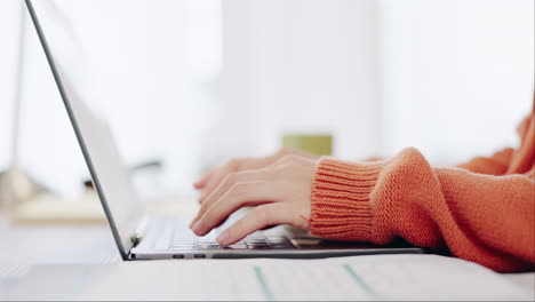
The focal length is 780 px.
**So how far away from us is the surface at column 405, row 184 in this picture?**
75.6 cm

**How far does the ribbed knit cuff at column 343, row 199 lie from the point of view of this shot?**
81.3 cm

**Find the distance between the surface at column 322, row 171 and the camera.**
83.6 cm

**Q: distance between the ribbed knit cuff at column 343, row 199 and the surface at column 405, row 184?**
8.1 cm

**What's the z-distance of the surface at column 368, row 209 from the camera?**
80.1 cm

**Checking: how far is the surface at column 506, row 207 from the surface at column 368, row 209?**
13.6 cm

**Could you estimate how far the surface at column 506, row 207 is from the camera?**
74.9 cm

